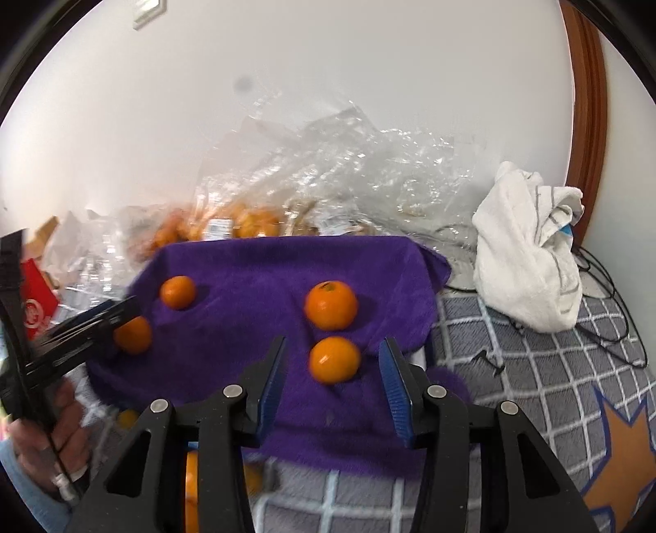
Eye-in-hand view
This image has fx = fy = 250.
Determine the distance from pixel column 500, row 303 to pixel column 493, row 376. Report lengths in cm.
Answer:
6.8
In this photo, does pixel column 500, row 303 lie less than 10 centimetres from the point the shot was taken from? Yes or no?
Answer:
no
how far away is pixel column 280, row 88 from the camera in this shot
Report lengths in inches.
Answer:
11.8
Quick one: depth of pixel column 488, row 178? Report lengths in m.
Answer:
0.347
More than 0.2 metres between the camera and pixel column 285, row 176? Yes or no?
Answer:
yes
